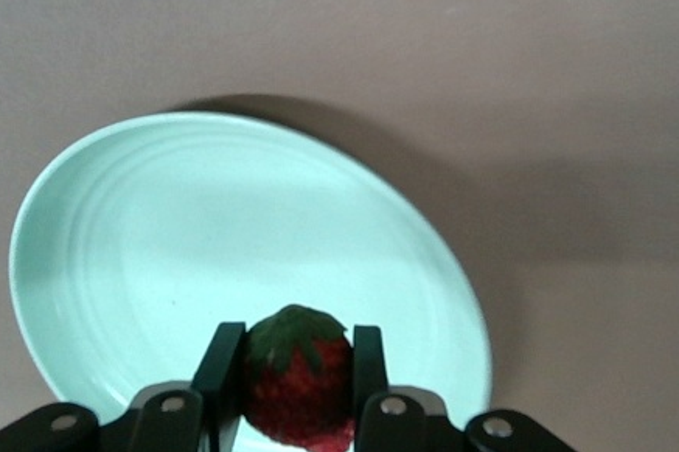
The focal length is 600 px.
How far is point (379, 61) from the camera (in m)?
0.21
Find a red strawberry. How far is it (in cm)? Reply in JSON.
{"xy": [297, 389], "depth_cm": 13.7}
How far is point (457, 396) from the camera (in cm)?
23.4
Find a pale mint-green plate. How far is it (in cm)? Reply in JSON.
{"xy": [143, 241], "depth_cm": 25.8}
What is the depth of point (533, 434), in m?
0.11
